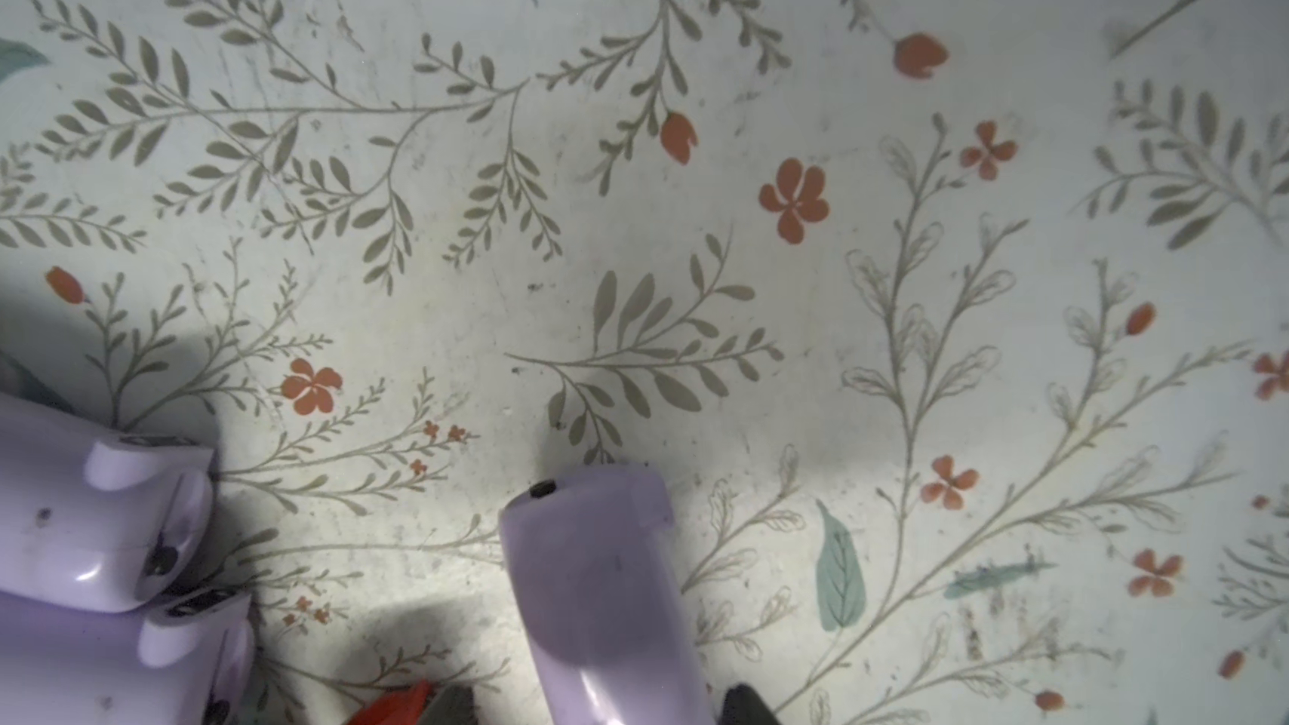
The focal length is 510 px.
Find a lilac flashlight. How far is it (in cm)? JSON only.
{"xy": [592, 580], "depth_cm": 10.2}
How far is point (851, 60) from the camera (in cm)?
11.8
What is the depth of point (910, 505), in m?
0.135
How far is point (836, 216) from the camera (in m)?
0.124
